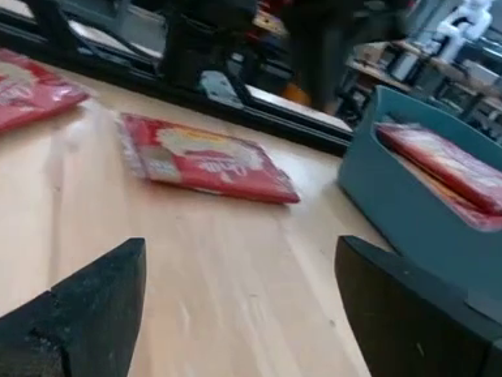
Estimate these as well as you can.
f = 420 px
- From the camera's view, does the gripper sit left or right of the basket at (470, 238)?
= left
- To place the basket at (470, 238) at the packets, which direction across the image would it travel, left or right?
= left
- Is the packets down or up from the basket at (470, 238), going by the image?
= up
- Say the robot moves its gripper 35 cm forward in the direction it's pointing. Would the fingertips end up past where they'd be level with the basket at (470, 238)? True or false?
= True.
- Suppose the gripper extends 11 cm forward. Do the fingertips end up short of the point level with the packets? True or false?
= True.
